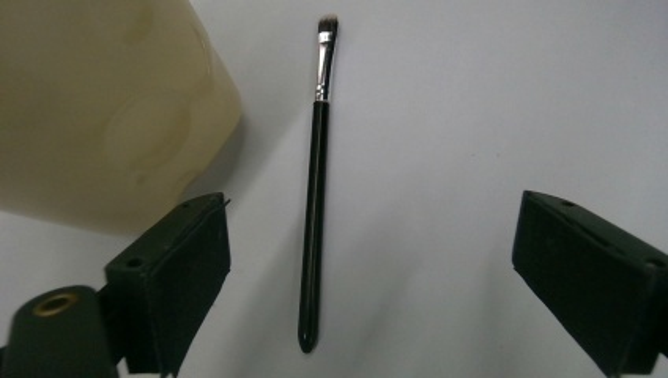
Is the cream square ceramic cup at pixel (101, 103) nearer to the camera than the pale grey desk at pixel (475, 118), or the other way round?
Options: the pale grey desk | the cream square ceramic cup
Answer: the cream square ceramic cup
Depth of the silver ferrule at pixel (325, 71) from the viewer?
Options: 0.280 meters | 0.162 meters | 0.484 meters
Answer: 0.162 meters
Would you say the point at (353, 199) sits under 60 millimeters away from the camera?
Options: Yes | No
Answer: No
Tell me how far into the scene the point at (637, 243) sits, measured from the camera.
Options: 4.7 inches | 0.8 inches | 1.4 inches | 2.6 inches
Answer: 2.6 inches
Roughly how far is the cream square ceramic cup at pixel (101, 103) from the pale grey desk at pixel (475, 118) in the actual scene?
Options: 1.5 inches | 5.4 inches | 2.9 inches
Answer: 5.4 inches
